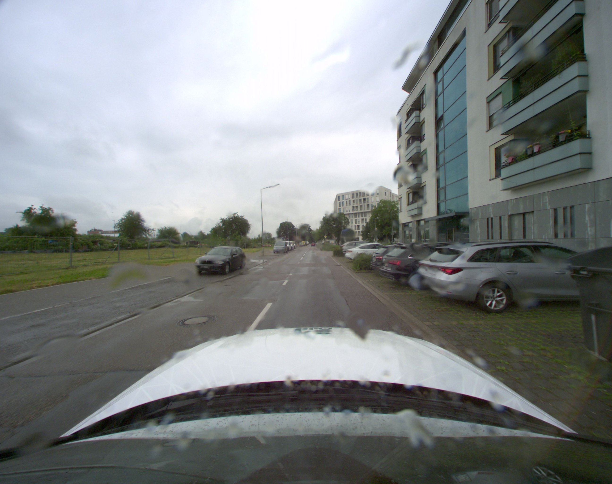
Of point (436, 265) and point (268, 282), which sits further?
point (268, 282)

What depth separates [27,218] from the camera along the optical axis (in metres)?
40.7

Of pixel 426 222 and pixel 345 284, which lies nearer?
pixel 345 284

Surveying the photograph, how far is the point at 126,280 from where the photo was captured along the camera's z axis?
30.3ft

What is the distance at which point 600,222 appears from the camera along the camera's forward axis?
803 centimetres

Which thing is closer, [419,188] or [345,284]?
[345,284]

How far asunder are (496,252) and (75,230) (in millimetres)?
62004

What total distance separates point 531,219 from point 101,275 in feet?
65.8

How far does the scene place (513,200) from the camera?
11434 millimetres

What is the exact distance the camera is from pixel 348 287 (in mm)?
7866

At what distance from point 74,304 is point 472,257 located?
9.72 metres

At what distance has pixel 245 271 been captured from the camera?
1294 cm

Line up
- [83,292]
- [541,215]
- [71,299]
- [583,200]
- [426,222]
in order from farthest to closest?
1. [426,222]
2. [541,215]
3. [583,200]
4. [83,292]
5. [71,299]

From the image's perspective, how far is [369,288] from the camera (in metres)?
7.69

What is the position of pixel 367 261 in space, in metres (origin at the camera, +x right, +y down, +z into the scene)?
(3.04, 1.10, 12.17)

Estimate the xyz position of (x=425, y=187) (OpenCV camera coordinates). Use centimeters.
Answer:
(1039, -468, 2060)

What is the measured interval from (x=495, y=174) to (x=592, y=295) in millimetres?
13018

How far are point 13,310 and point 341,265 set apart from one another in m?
13.3

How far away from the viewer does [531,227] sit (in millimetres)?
10710

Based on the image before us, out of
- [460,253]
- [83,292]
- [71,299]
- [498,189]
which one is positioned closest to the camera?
[460,253]

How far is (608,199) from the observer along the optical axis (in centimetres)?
776

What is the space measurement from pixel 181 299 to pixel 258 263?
10.7 metres

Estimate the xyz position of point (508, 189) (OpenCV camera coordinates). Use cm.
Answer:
(977, -250, 1128)
